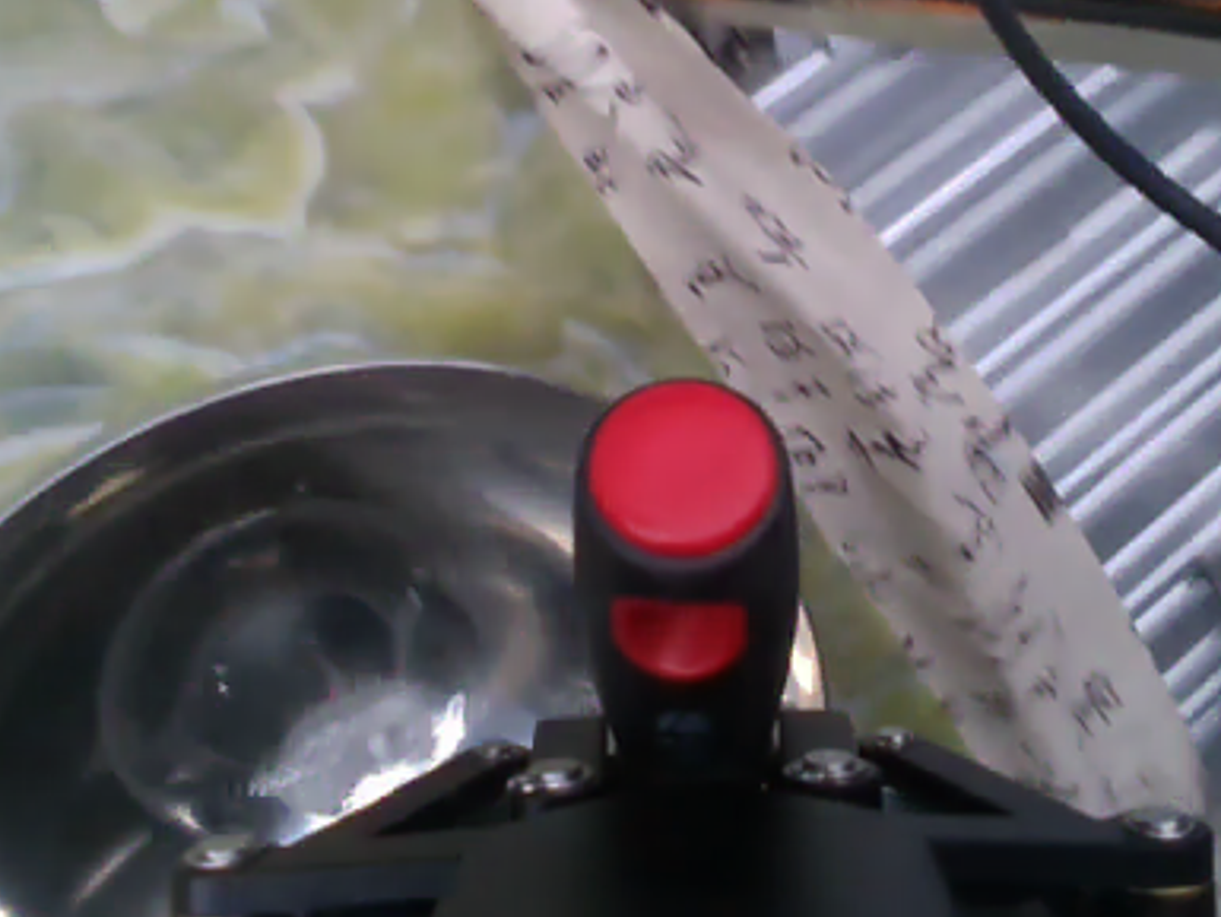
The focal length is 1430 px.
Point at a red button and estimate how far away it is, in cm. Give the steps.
Pixel: (680, 639)
Opposite edges: (616, 642), (743, 642)
Size in pixels = 743 − 616 = 127 px
Actual size ≈ 1.2 cm
Distance from the camera = focal length × actual size / size in pixels = 1430 × 1.2 / 127 = 13.5 cm
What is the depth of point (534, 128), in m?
0.496
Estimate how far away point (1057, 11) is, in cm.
30.7
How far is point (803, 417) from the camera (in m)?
0.578
